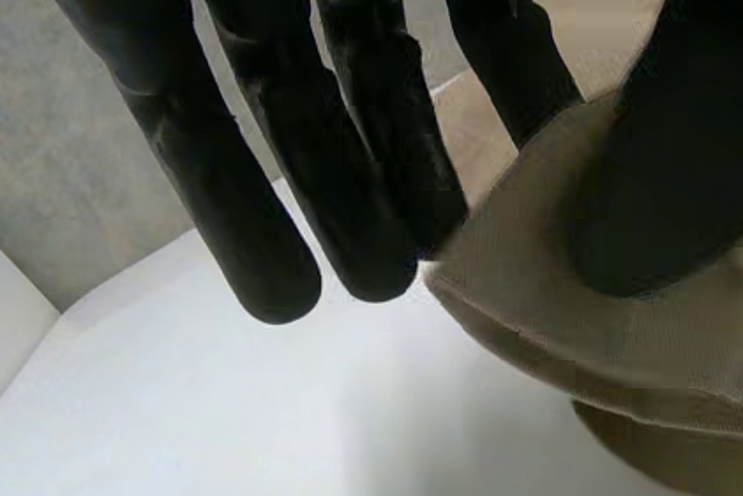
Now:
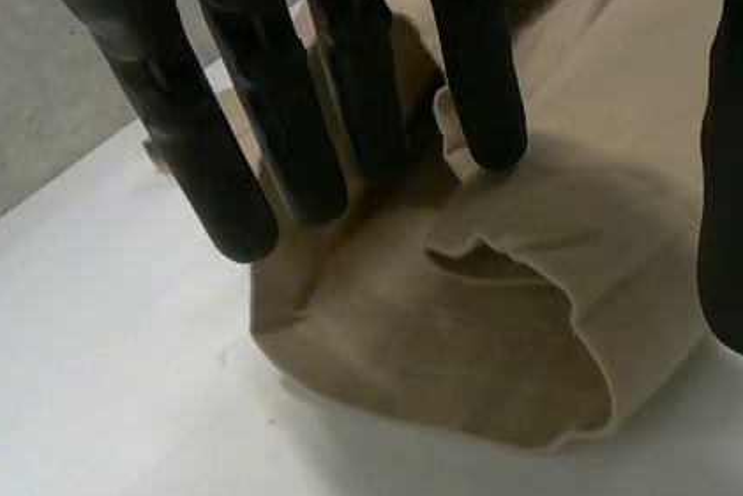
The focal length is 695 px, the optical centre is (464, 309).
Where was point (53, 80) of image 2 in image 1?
[414, 20]
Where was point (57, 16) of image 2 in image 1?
out of view
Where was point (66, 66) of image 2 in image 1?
[427, 7]
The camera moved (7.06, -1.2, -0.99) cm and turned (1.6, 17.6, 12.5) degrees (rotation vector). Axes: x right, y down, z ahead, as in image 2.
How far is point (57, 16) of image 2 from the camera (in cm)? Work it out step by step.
Match in image 1: out of view, so can't triangulate
Depth by eye ≈ 60.1 cm
